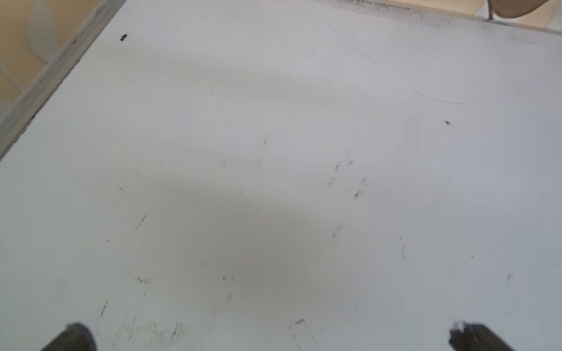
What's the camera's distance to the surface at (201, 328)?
The camera is 10.6 inches from the surface at (201, 328).
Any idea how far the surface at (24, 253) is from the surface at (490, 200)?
roughly 15.1 inches
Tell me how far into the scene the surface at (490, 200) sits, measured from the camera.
About 12.9 inches from the camera.
